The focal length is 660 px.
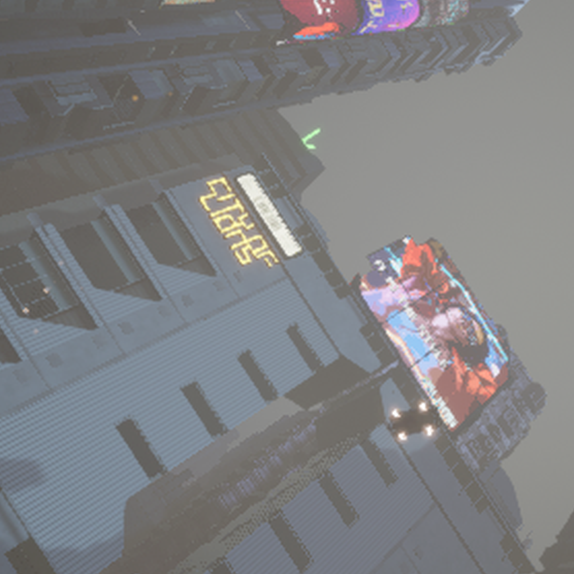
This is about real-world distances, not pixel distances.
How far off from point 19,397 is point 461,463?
4094cm

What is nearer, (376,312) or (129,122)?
(129,122)

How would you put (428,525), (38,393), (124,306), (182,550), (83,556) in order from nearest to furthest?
(83,556) → (38,393) → (124,306) → (428,525) → (182,550)

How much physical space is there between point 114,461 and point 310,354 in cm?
2065

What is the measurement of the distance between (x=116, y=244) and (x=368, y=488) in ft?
98.5

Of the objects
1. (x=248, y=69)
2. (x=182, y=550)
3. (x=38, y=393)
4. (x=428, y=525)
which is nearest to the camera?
(x=38, y=393)

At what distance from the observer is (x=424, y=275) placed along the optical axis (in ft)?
243

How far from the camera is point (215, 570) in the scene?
158 feet

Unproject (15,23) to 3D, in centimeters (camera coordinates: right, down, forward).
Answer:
(-1882, -1848, 5100)

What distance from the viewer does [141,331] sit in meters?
53.8

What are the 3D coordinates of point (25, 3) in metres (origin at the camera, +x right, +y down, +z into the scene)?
(-17.84, -19.68, 50.32)

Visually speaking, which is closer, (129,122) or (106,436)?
(106,436)

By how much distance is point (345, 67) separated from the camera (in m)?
76.1

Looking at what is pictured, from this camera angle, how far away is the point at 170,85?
2376 inches

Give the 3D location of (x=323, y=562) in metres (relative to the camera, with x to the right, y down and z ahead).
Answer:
(3.14, 22.42, 52.19)

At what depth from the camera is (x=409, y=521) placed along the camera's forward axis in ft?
191

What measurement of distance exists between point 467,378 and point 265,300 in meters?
25.1

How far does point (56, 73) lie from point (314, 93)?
31287mm

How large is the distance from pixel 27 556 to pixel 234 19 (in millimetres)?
48199

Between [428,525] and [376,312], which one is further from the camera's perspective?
[376,312]

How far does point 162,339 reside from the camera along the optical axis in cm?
5425

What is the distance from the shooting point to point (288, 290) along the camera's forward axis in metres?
63.2

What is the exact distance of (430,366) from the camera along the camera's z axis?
68.1m
